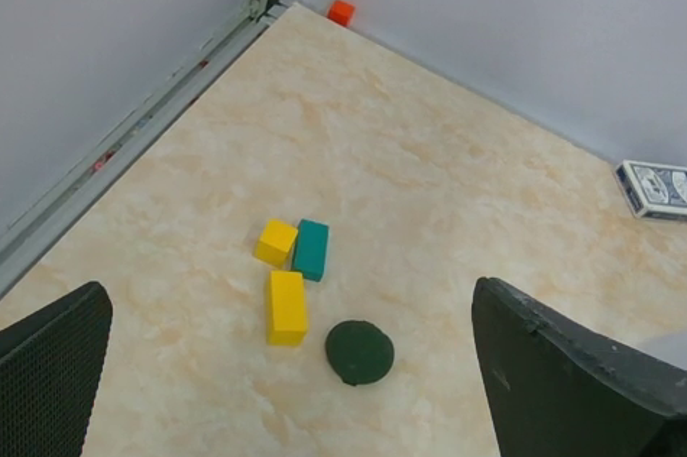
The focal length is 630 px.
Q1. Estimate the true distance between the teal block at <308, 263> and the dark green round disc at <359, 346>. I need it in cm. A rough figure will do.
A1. Roughly 8 cm

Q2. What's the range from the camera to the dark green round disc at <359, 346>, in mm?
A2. Roughly 472 mm

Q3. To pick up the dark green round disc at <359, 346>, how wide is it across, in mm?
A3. Roughly 50 mm

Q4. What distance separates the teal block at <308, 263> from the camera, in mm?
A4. Roughly 501 mm

